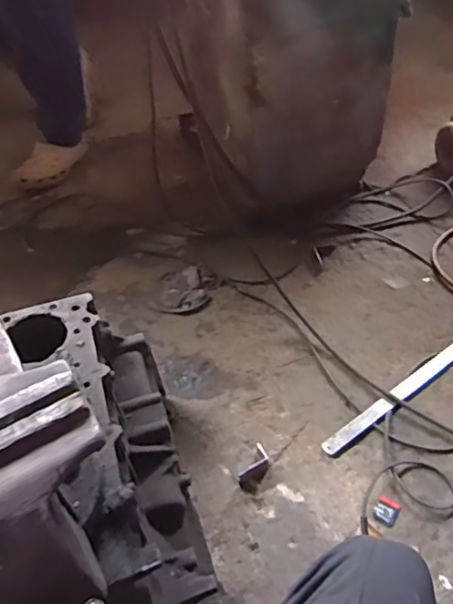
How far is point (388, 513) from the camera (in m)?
0.984
